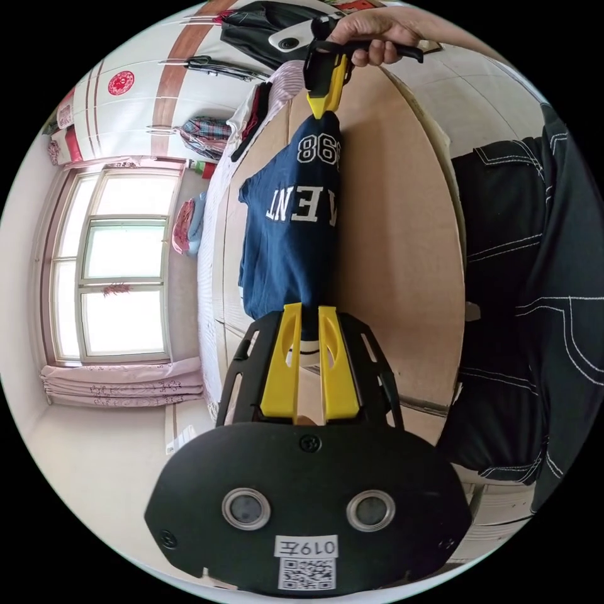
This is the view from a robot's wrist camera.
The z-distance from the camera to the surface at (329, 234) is 175 millimeters.
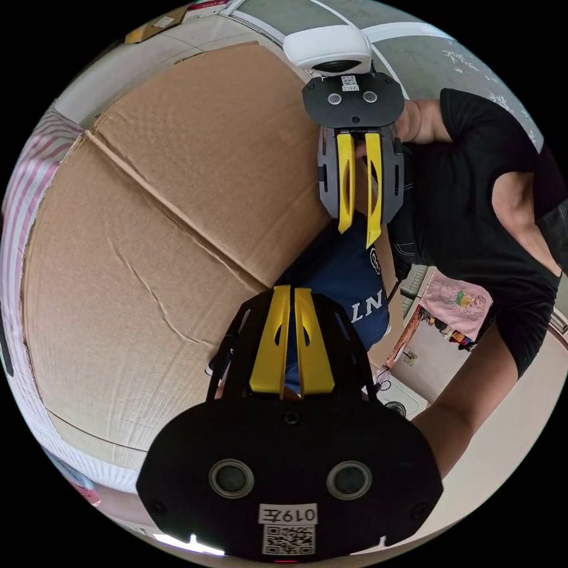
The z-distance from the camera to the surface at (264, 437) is 40 millimeters.
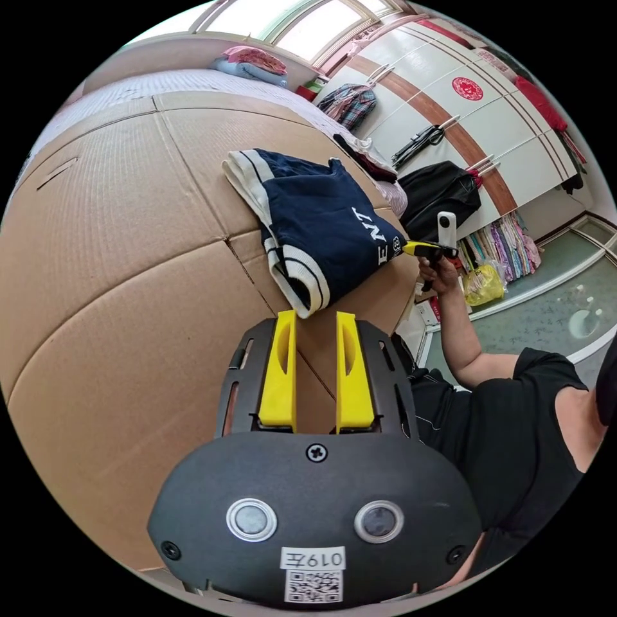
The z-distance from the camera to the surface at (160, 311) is 133 millimeters.
